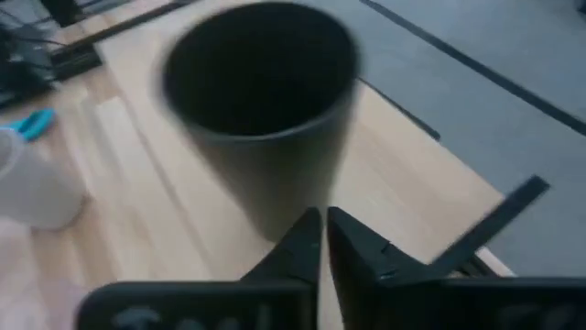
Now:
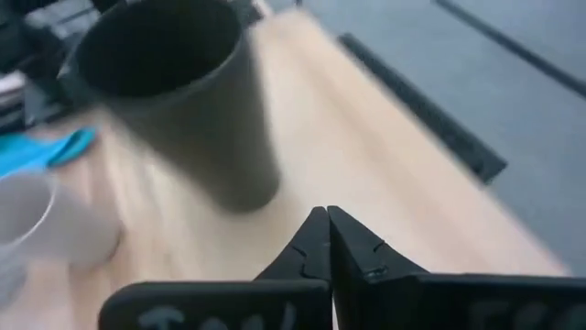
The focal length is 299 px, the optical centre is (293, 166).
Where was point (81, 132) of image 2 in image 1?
[38, 114]
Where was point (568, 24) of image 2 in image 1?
[486, 28]
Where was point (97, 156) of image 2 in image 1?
[56, 135]
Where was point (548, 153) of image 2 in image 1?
[481, 136]
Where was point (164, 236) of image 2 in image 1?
[129, 197]
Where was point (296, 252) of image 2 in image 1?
on the gripper
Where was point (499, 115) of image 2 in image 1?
[438, 107]
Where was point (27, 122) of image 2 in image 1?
out of view
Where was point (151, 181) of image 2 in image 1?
[113, 152]
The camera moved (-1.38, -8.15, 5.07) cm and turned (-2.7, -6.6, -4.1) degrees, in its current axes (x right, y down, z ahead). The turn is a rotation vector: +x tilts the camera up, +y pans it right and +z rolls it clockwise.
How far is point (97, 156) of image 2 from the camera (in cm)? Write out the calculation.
In image 1: (56, 135)
Lens distortion: small
Without the rotation = (56, 135) rotated by (2.7, 6.6, 4.1) degrees = (109, 109)
Parallax in y = 109 − 156 = -47 px
Pixels from centre = 109 − 166 = -57 px
Depth = (focal length × move down − pixels from centre × move ahead) ÷ parallax = (299 × (-8.15) − (-57) × 5.07) ÷ (-47) = (-2436.85 − (-288.99)) ÷ (-47) = -2147.86 ÷ (-47) = 45.7 cm
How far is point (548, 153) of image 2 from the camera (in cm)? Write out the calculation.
In image 1: (481, 136)
Lens distortion: small
Without the rotation = (481, 136) rotated by (2.7, 6.6, 4.1) degrees = (537, 135)
Parallax in y = 135 − 153 = -18 px
Pixels from centre = 135 − 166 = -31 px
Depth = (focal length × move down − pixels from centre × move ahead) ÷ parallax = (299 × (-8.15) − (-31) × 5.07) ÷ (-18) = (-2436.85 − (-157.17)) ÷ (-18) = -2279.68 ÷ (-18) = 126.6 cm
